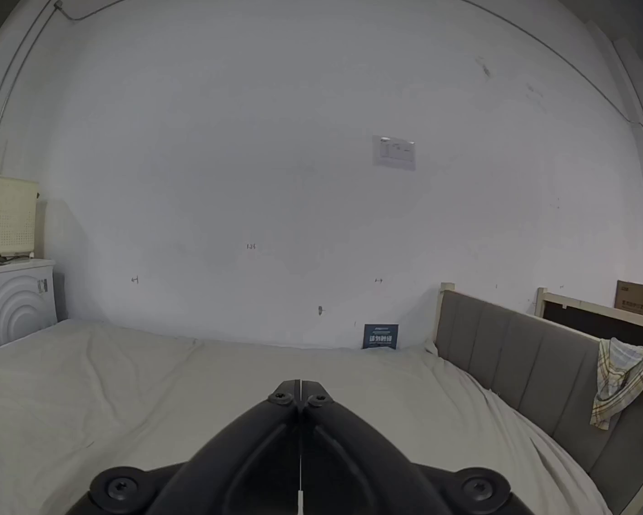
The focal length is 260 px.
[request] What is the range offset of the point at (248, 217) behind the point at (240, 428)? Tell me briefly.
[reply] 1.10m farther.
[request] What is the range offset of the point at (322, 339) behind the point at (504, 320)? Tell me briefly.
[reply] 0.51m farther.
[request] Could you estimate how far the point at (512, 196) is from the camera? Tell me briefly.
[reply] About 1.28m from the camera.
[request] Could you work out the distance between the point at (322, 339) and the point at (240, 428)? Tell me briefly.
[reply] roughly 1.19m
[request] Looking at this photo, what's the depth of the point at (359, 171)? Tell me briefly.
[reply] The depth is 1.20m.
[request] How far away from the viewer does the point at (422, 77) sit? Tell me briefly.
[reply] The point at (422, 77) sits about 1.21m away.
